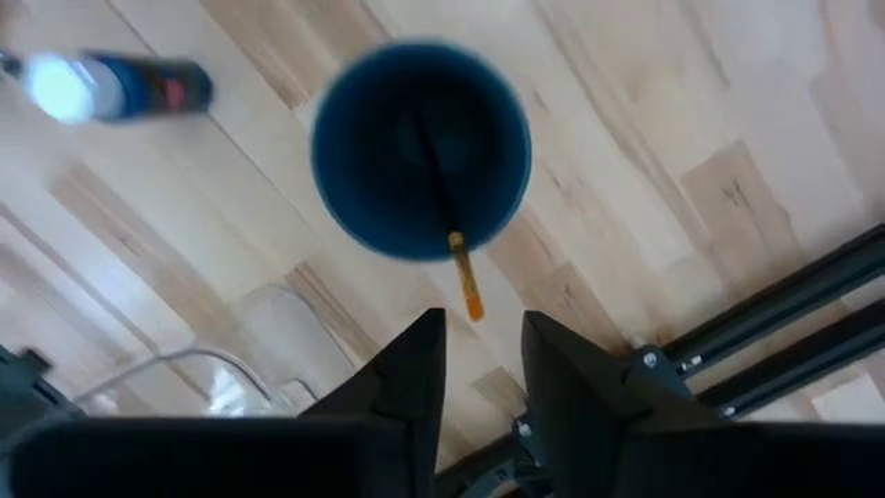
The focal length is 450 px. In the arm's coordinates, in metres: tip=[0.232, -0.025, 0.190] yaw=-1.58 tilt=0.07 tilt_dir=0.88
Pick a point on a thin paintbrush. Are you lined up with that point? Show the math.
Thin paintbrush: pixel (454, 237)
Going straight down, the gripper lands at: (478, 233)
Error right in the image ≈ -0.010 m
Error up in the image ≈ 0.000 m
Image right, in the arm's axes = (cos(yaw), sin(yaw)) = (cos(-1.58), sin(-1.58)) = (-0.009, -1.000)
Image up, in the arm's axes = (-sin(yaw), cos(yaw)) = (1.000, -0.009)
Move = error right · image right + error up · image up = -0.010 · (-0.009, -1.000) + 0.000 · (1.000, -0.009) = (0.000, 0.010) m
Goal = tip + move = (0.232, -0.025) + (0.000, 0.010) = (0.232, -0.015) m
Distance to move = √(0.000² + 0.010²) = 0.010 m
Lined up (within 0.02 m)? 0.010 < 0.02, so yes
